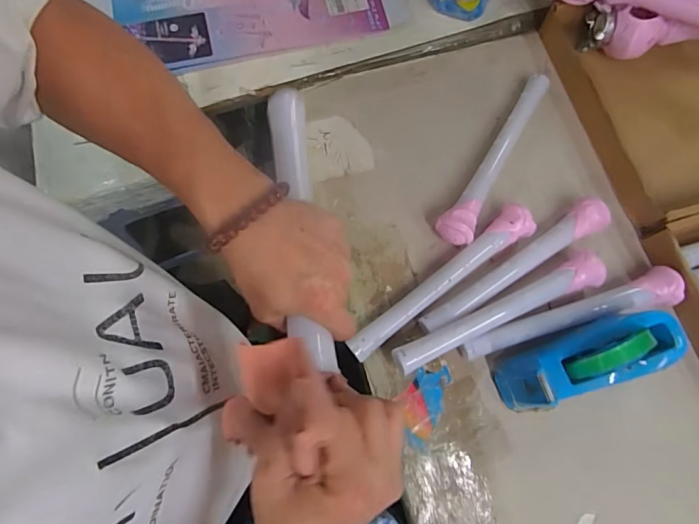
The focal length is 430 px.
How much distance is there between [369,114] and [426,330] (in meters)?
0.350

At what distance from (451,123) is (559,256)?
26.2cm

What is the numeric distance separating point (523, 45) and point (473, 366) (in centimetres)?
53.6

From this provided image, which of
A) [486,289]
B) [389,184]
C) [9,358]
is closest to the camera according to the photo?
[9,358]

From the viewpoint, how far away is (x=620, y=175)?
0.657 metres

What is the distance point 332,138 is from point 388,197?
0.403ft

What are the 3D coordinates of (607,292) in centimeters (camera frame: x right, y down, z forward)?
(35.8, 4.2, 59.0)

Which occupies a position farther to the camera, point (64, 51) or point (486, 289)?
point (486, 289)

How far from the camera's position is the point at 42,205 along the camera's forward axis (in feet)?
0.834

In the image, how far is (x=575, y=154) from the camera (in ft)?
2.288

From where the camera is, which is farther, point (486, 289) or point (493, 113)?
point (493, 113)

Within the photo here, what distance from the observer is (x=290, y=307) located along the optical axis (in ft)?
0.937

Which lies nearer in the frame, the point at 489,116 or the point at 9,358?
the point at 9,358

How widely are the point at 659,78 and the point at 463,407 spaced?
2.043ft

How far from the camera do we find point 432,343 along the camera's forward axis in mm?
534

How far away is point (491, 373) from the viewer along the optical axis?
0.582m

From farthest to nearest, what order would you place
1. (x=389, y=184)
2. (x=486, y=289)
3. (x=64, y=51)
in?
(x=389, y=184) > (x=486, y=289) > (x=64, y=51)

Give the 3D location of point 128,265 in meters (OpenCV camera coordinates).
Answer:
(-0.151, 0.002, 0.301)

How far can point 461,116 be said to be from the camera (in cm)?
68.0

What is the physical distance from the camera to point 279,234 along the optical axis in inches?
11.08

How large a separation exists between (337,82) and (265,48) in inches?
4.95

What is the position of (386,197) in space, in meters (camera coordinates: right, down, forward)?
(0.056, -0.096, 0.648)

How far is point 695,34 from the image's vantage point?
64.3 cm
